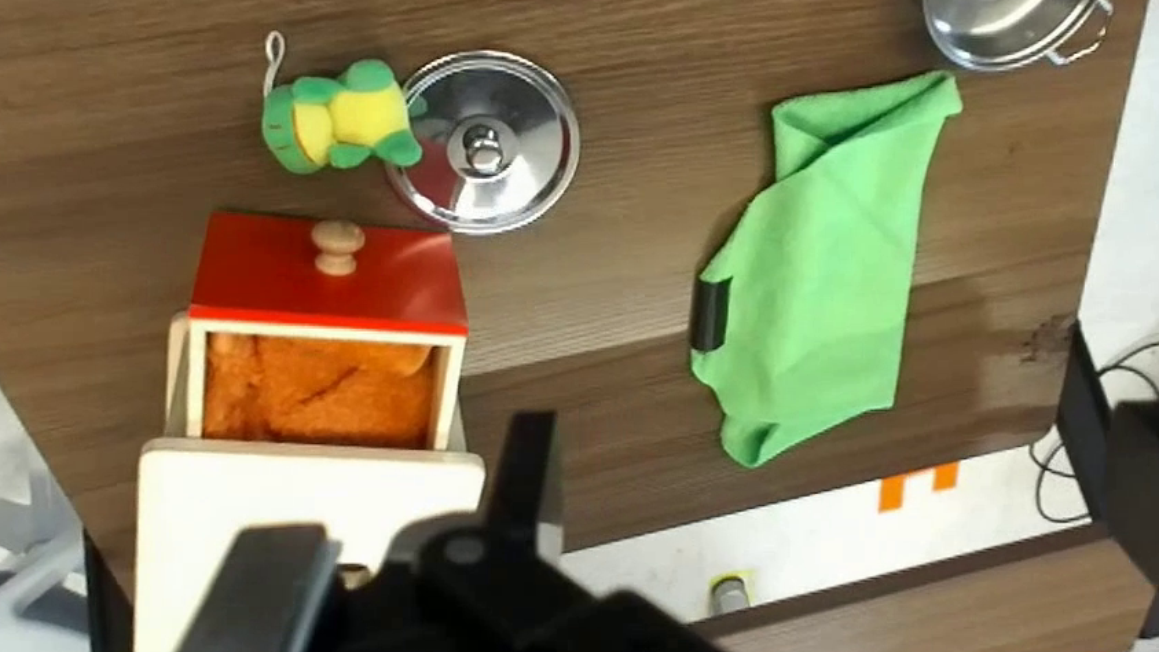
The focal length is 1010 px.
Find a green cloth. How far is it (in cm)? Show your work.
Position in the image: (798, 370)
Edges: (726, 242), (910, 284)
Apparent size = √((910 − 726)² + (284 − 242)²) = 189 px
True size ≈ 10.8 cm
Depth = focal length × true size ÷ apparent size = 1010 × 10.8 ÷ 189 = 57.7 cm
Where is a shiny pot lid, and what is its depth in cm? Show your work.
Position in the image: (492, 116)
Edges: (467, 232), (506, 53)
Apparent size = √((506 − 467)² + (232 − 53)²) = 183 px
True size ≈ 9.3 cm
Depth = focal length × true size ÷ apparent size = 1010 × 9.3 ÷ 183 = 51.3 cm
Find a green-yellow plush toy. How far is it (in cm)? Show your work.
Position in the image: (333, 120)
Edges: (264, 103), (404, 103)
Apparent size = 404 − 264 = 140 px
True size ≈ 5.9 cm
Depth = focal length × true size ÷ apparent size = 1010 × 5.9 ÷ 140 = 42.6 cm
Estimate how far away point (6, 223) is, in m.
0.465
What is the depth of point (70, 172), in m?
0.458
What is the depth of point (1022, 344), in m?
0.646
